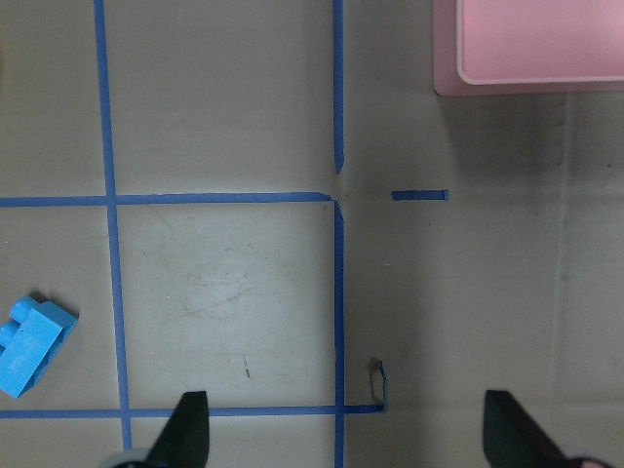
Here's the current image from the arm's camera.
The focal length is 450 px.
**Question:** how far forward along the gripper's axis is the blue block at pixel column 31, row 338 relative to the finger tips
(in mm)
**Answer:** 290

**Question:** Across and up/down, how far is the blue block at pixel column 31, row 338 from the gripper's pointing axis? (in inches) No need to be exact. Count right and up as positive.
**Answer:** [-12, -3]

